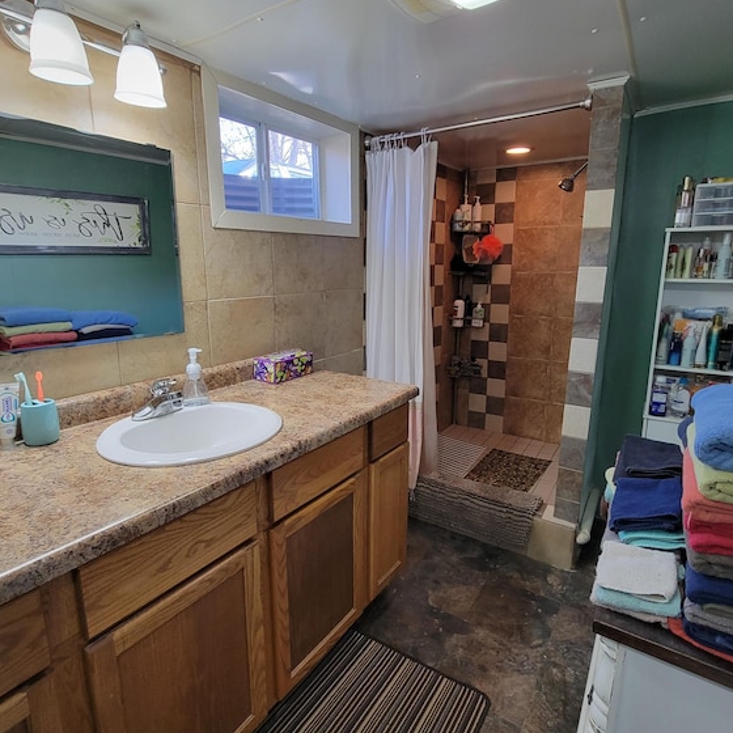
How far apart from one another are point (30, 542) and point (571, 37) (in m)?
1.79

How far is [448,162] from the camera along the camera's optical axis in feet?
9.43

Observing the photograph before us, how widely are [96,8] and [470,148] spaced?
1993 millimetres

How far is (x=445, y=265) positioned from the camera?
3.02 meters

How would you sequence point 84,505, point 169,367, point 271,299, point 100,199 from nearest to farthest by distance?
point 84,505
point 100,199
point 169,367
point 271,299

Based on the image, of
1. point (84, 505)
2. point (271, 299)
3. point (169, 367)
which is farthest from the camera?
point (271, 299)

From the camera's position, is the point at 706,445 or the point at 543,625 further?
the point at 543,625

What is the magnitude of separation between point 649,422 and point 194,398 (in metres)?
1.92

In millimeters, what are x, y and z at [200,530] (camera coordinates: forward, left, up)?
(974, 356, -352)

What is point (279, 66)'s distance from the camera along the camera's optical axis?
1.49 metres

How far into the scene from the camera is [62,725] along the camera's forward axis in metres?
0.79

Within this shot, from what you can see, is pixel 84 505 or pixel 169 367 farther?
pixel 169 367

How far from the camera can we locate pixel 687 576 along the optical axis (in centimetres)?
68

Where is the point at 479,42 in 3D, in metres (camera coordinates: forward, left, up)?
(1.31, -0.34, 0.98)

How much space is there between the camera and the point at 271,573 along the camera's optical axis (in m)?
1.19

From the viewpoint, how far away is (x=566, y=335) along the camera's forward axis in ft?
9.77

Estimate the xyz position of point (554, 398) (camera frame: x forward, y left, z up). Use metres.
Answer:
(3.09, -1.30, -0.22)

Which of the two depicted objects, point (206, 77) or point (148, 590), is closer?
point (148, 590)

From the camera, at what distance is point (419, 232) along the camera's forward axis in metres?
2.10

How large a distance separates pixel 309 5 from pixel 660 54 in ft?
3.69

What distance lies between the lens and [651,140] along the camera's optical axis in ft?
6.41

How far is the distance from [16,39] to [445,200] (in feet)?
7.68

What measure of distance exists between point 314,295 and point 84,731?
158cm
